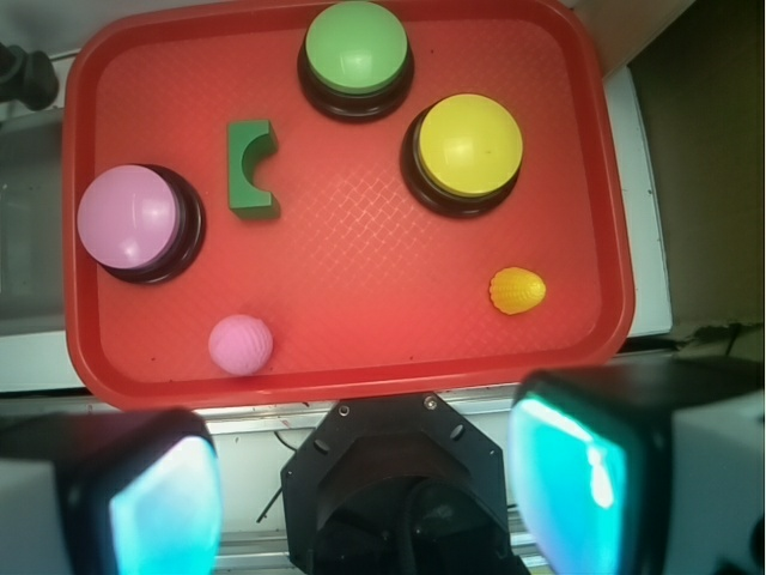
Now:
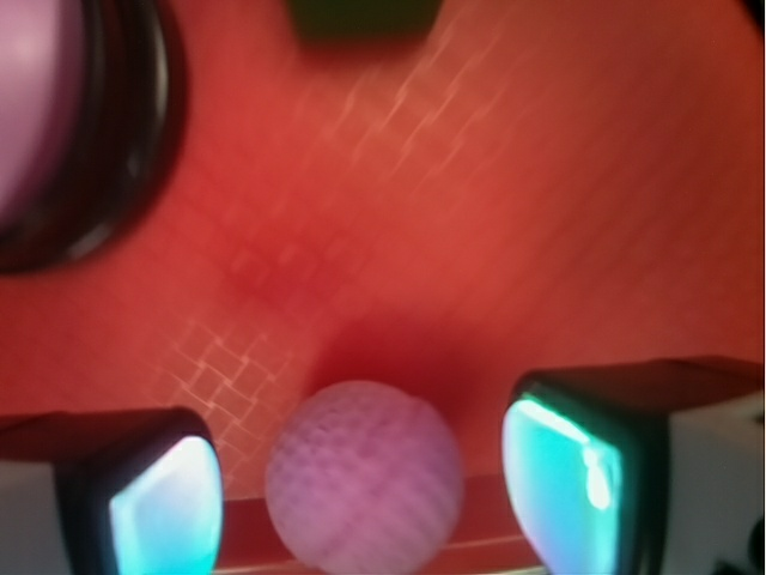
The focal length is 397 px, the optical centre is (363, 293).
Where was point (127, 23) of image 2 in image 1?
[193, 214]
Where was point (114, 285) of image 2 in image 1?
[173, 292]
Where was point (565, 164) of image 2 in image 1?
[323, 262]
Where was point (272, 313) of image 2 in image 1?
[226, 305]
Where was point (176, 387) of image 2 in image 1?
[188, 331]
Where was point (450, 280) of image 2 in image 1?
[286, 297]
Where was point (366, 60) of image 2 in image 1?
[263, 229]
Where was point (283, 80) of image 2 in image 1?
[238, 233]
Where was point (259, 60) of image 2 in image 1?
[231, 227]
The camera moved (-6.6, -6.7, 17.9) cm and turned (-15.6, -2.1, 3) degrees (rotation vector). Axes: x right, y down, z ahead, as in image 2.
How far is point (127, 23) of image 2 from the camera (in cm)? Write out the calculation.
Match in image 1: (193, 214)
Lens distortion: too large to triangulate
Depth ≈ 7.1 cm
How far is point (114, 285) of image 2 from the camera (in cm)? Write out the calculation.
Match in image 1: (173, 292)
Lens distortion: too large to triangulate
Depth ≈ 9.3 cm
